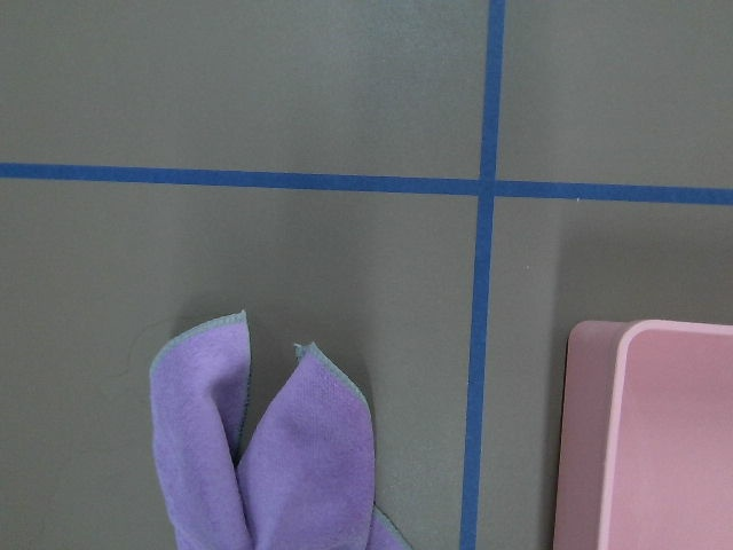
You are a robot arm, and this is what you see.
(1) what's the real distance the spot at pixel (467, 392) to the spot at pixel (487, 421)
Solution: ~22 mm
(2) what's the real distance the spot at pixel (676, 410) to the spot at pixel (682, 347)
Solution: ~39 mm
(3) what's the real distance the spot at pixel (84, 198) to the spot at pixel (450, 175)
Solution: ~243 mm
(4) what is distance of the spot at pixel (298, 225) to the camera
Solution: ~343 mm
(5) Would the spot at pixel (467, 392) be more than 260 mm from the camera in this shot?
Solution: Yes
